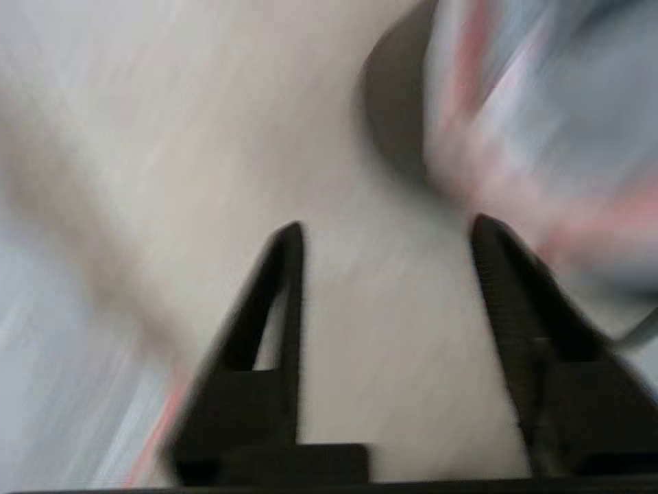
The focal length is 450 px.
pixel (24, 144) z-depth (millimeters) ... 386
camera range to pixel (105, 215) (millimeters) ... 413
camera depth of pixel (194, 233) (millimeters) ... 438
